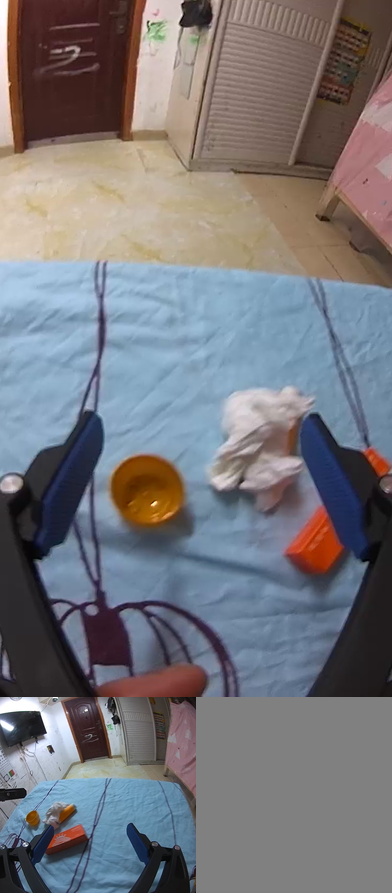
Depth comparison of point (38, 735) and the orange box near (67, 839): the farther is point (38, 735).
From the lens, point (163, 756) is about 69.2 inches away.
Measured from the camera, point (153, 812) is 6.7 inches away.
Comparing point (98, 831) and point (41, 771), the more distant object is point (41, 771).
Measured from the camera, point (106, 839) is 5.9 inches away.
